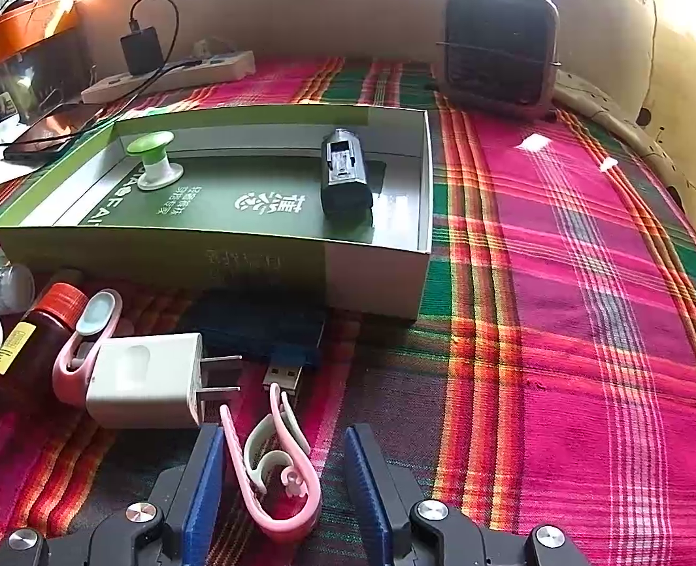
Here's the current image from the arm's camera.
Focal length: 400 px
Find the difference in distance from the camera, the spot at (544, 310) versus the spot at (463, 500). Tell me briefly.

Approximately 5.9 cm.

what depth is the spot at (304, 135) at
Tell me briefly.

I'd estimate 26.4 cm.

What's the camera's distance to the spot at (563, 146)? Tell me briefly.

Roughly 31.4 cm.

I want the one farther from the camera, the spot at (518, 113) or the spot at (14, 383). Tell me briefly.

The spot at (518, 113).

